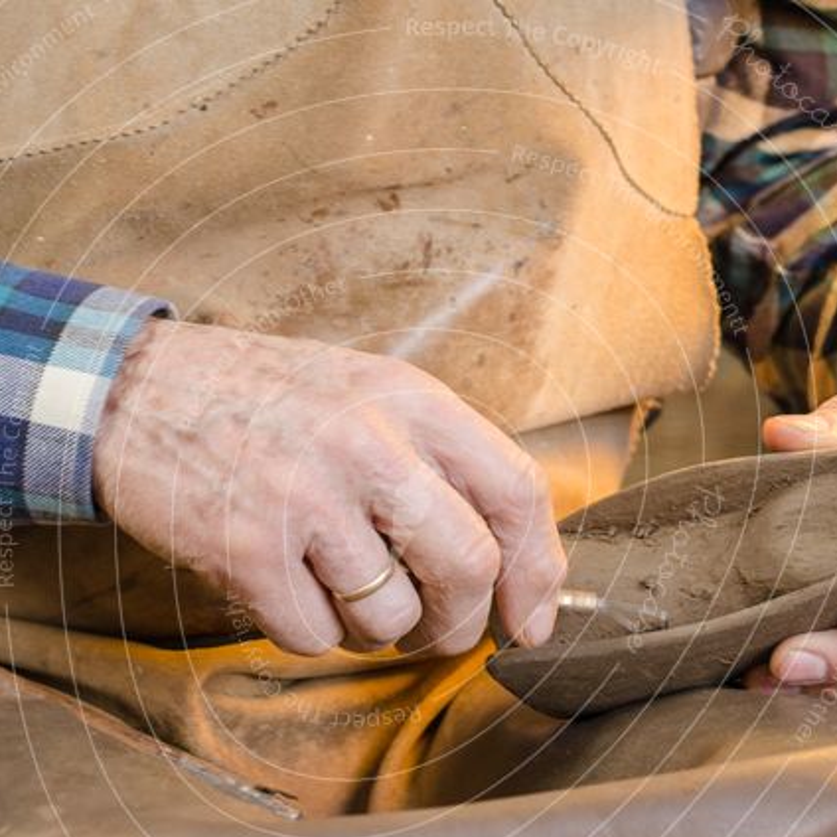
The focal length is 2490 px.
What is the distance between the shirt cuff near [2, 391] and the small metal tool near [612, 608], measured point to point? around 25.5 cm
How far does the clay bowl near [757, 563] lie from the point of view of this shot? around 97.9 cm
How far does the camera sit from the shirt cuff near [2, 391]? around 92.9 cm
